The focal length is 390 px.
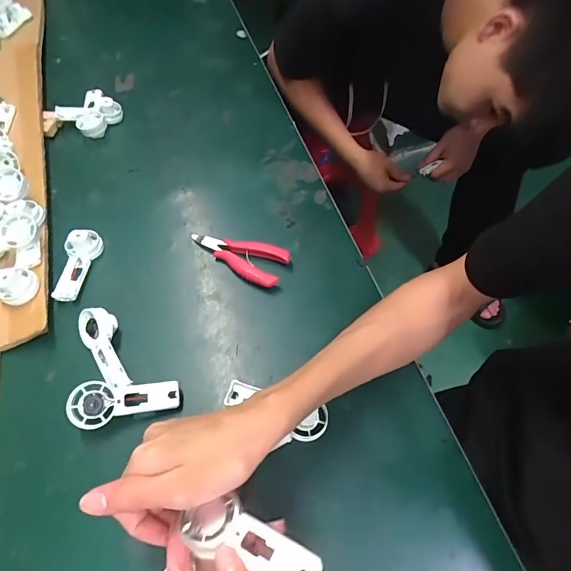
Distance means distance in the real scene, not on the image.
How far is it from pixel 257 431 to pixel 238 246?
0.805 ft

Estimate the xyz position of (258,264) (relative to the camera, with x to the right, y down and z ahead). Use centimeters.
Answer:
(-3.1, -2.4, 45.7)

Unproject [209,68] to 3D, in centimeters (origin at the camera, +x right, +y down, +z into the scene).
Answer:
(-12.8, -36.8, 66.1)

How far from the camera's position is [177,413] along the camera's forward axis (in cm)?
36.3

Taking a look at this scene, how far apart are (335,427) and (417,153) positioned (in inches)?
56.42

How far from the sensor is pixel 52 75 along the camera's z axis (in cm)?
66.1

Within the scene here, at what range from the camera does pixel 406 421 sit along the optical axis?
350 mm

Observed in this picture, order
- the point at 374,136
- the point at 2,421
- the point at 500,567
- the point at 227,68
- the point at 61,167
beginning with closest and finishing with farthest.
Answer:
the point at 500,567
the point at 2,421
the point at 61,167
the point at 227,68
the point at 374,136

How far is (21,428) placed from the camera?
0.361 m

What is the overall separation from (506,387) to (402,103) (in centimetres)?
72.4

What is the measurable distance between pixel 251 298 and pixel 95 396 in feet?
0.585

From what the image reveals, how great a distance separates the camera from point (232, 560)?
0.739 feet

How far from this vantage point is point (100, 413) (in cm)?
35.0

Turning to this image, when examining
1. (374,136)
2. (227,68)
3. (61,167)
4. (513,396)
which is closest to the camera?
(513,396)

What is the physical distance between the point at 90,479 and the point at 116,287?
19.8 cm

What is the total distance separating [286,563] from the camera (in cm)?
22.4

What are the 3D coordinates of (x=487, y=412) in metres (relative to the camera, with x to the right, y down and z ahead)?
(0.246, 0.154, 0.475)

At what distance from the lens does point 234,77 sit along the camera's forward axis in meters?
0.648

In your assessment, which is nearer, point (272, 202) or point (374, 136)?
point (272, 202)

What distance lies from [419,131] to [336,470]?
959 millimetres

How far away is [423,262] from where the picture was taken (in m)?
1.309

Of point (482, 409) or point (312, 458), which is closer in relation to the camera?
point (312, 458)

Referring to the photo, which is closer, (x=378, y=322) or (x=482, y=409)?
(x=378, y=322)
